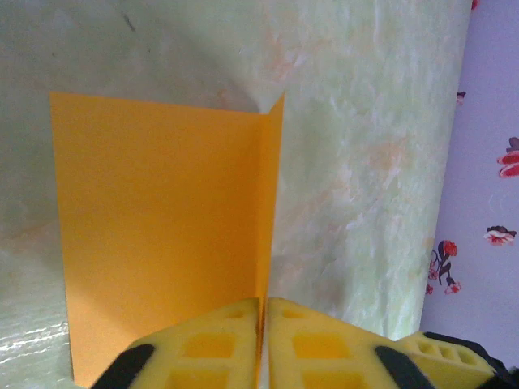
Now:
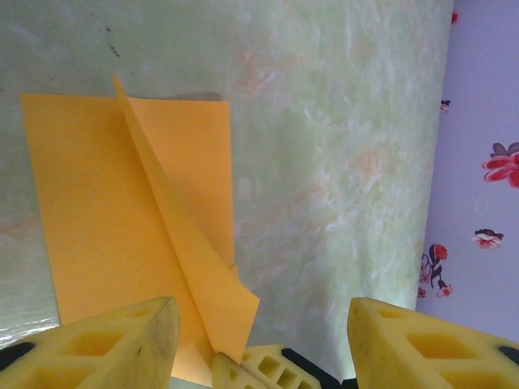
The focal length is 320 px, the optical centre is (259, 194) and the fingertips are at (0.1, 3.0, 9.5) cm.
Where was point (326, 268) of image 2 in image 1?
[344, 269]
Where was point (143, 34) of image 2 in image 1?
[162, 4]
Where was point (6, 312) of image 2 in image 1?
[3, 324]
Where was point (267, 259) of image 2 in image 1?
[288, 262]
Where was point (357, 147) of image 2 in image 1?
[379, 140]
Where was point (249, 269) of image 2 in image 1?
[271, 273]
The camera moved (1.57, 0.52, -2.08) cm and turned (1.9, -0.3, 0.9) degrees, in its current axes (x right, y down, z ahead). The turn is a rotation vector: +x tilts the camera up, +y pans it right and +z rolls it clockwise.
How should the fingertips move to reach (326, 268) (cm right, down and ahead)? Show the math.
In image 1: (344, 269)
Lens distortion: small
Corrected for the turn = (344, 269) rotated by (-1.9, 0.3, -0.9) degrees = (348, 279)
Disparity in x = 348 - 326 = 22 px
Pixels from centre = 348 - 259 = 89 px
Depth = (focal length · move right - pixels from centre · move ahead) / disparity = (320 · 1.57 - 89 · (-2.08)) / 22 = (502.4 - (-185.12)) / 22 = 687.52 / 22 = 31.3 cm
Right of the camera = (x - centre x) · depth / focal length = (326 - 259) · 31.3 / 320 = 6.6 cm
Down from the camera = (y - centre y) · depth / focal length = (268 - 194) · 31.3 / 320 = 7.2 cm
From the fingertips = (right, down, depth) - fingertips = (6.6, 7.2, 31.3) - (0.1, 3.0, 9.5) = (6.5, 4.2, 21.8) cm
Would the fingertips close on that exact spot? no
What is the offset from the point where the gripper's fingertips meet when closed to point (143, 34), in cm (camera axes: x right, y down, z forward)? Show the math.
In image 1: (162, 4)
Lens distortion: small
Corrected for the turn = (162, 4) rotated by (-1.9, 0.3, -0.9) degrees = (163, 20)
Disparity in x = 163 - 143 = 20 px
Pixels from centre = 163 - 259 = -96 px
Depth = (focal length · move right - pixels from centre · move ahead) / disparity = (320 · 1.57 - (-96) · (-2.08)) / 20 = (502.4 - 199.68) / 20 = 302.72 / 20 = 15.1 cm
Right of the camera = (x - centre x) · depth / focal length = (143 - 259) · 15.1 / 320 = -5.5 cm
Down from the camera = (y - centre y) · depth / focal length = (34 - 194) · 15.1 / 320 = -7.5 cm
From the fingertips = (right, down, depth) - fingertips = (-5.5, -7.5, 15.1) - (0.1, 3.0, 9.5) = (-5.6, -10.5, 5.6) cm
Would the fingertips close on that exact spot? no
